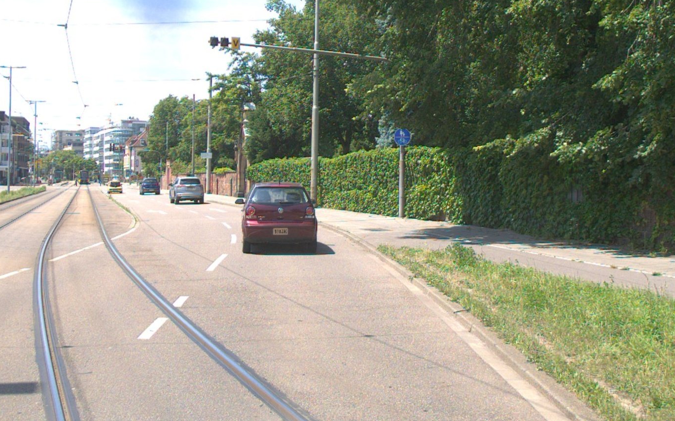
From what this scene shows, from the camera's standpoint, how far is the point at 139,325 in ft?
29.3

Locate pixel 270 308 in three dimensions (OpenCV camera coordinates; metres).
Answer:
(-0.84, 1.17, 9.98)

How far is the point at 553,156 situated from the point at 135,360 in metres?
13.8

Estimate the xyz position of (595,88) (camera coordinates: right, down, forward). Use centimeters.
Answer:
(520, -236, 1619)

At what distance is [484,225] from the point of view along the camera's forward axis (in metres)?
23.3

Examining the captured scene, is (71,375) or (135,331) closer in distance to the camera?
(71,375)

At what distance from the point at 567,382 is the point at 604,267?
8416mm

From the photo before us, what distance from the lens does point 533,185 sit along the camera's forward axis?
66.6 feet

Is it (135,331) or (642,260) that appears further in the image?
(642,260)

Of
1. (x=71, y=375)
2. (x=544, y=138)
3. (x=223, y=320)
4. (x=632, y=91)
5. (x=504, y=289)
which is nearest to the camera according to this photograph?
(x=71, y=375)

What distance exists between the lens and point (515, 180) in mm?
21036

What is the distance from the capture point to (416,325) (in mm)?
9033

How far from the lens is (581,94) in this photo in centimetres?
1652

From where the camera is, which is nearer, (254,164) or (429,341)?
(429,341)

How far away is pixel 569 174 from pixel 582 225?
118 cm

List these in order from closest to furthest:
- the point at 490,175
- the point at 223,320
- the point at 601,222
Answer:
the point at 223,320
the point at 601,222
the point at 490,175

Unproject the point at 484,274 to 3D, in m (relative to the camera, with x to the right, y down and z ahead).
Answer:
(2.27, 0.94, 12.49)

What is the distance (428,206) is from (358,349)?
1937 centimetres

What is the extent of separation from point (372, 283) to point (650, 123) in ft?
18.5

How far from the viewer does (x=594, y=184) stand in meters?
17.5

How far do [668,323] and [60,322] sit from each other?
21.2 feet

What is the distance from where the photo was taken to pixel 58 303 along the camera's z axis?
1030 cm

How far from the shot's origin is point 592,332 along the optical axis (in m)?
7.69
